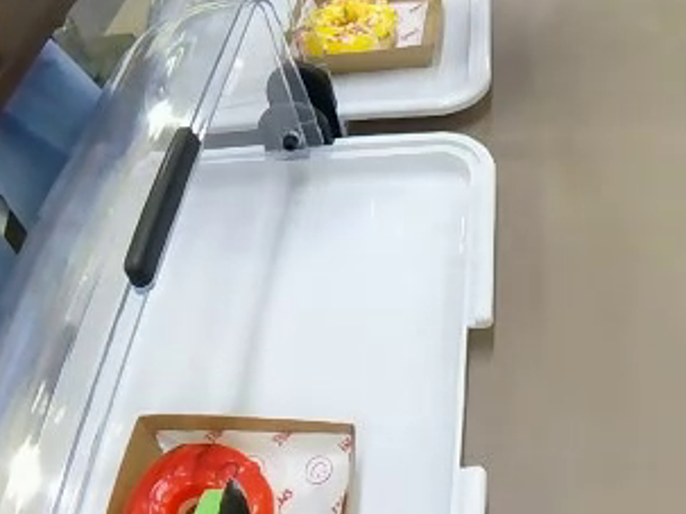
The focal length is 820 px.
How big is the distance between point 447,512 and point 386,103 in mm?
375

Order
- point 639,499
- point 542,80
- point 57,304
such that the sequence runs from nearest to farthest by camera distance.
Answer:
point 639,499 → point 57,304 → point 542,80

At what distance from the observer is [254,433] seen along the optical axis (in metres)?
0.485

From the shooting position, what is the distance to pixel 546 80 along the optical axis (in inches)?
28.33

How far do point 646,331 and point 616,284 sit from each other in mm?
44

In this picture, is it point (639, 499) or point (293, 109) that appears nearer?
point (639, 499)

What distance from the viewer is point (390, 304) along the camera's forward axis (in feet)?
1.798

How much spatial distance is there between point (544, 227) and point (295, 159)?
0.201m

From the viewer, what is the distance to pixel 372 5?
794 mm

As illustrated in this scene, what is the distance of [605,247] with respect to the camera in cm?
57.9

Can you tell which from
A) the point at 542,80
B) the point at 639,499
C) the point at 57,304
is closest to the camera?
the point at 639,499

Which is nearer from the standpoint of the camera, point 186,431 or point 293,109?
point 186,431

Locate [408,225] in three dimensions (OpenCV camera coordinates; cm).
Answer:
(4.7, -2.3, 59.3)

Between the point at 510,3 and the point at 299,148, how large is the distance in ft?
1.046

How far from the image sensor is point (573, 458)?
46.8cm

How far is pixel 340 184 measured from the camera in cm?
62.6

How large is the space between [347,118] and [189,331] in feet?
0.822

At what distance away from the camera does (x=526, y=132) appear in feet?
2.212

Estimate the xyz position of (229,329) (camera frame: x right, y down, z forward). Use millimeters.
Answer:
(-75, 48, 541)

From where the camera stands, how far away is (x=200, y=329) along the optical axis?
1.782ft

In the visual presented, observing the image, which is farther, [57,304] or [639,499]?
[57,304]

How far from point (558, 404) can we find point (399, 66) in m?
0.373

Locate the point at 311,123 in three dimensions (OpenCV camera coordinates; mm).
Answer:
(-25, -105, 640)
